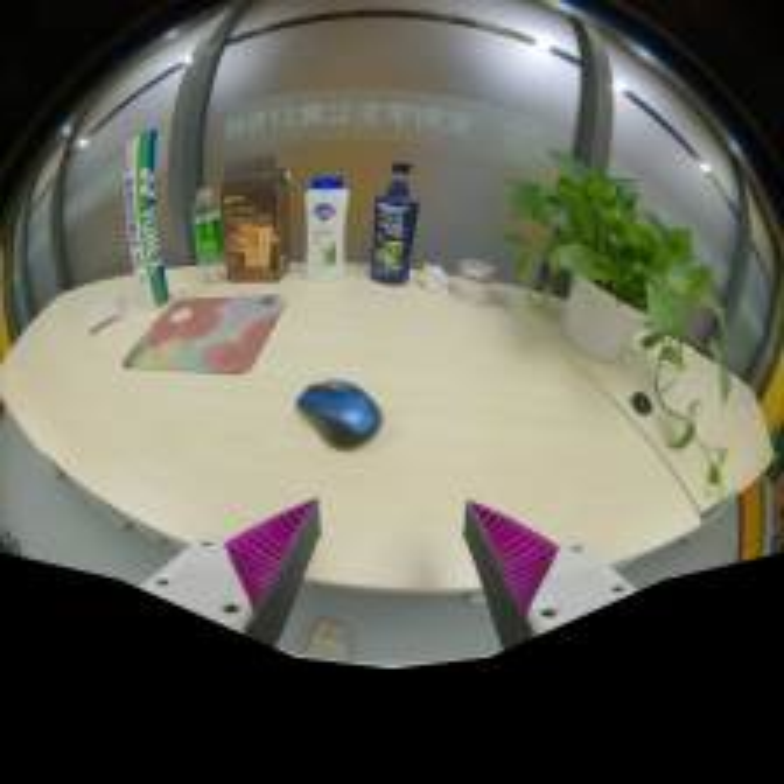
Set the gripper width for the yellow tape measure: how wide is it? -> Not found.
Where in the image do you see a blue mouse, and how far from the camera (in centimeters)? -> [341, 414], 28.0 centimetres
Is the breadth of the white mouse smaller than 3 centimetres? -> White mouse not found.
